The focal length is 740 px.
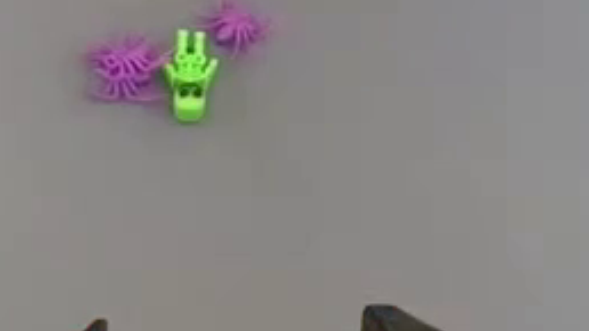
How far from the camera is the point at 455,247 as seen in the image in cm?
27.3

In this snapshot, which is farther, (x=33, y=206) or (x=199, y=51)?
(x=199, y=51)

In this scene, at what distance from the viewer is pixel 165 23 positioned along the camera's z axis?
0.283 m

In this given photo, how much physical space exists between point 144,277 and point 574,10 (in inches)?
8.55

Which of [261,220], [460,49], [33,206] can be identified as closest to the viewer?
[33,206]

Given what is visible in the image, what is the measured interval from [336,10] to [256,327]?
136 mm

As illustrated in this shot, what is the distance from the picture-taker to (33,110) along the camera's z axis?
0.252 meters

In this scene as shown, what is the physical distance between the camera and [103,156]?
25.2 cm

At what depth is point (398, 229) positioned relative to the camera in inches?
10.65

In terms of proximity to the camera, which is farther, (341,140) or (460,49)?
(460,49)

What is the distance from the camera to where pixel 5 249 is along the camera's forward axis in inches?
8.95

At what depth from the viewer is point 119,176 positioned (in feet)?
0.821

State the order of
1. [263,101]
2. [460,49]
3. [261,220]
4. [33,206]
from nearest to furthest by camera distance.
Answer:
[33,206]
[261,220]
[263,101]
[460,49]

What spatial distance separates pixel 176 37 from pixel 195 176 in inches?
2.08

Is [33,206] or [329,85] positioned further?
[329,85]

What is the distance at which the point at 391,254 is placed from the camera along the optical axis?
0.266 meters

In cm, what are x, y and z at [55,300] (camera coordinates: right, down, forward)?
(-7.6, 4.3, 22.5)

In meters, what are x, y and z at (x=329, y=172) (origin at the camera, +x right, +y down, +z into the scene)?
(0.012, 0.003, 0.274)

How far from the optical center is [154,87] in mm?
269

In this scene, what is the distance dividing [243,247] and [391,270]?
52 mm

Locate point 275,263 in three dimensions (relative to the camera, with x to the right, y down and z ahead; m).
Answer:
(-0.007, 0.033, 0.252)

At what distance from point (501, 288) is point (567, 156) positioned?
0.065 meters
